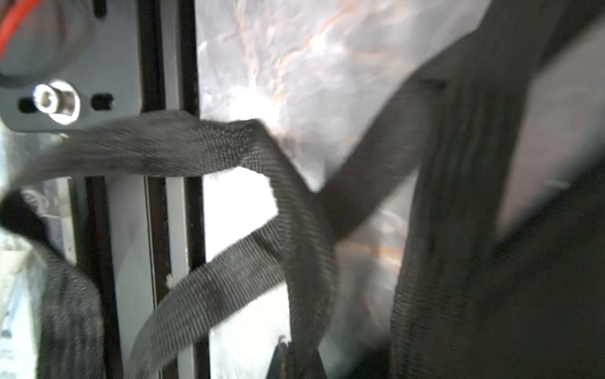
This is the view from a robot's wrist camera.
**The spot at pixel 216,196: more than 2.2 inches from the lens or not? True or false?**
true

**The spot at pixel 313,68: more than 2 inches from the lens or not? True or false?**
true

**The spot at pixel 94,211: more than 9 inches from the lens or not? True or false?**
false

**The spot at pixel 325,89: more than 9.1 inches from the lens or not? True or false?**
false

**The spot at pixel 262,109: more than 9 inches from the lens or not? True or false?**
false

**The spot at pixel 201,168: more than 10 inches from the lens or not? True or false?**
false

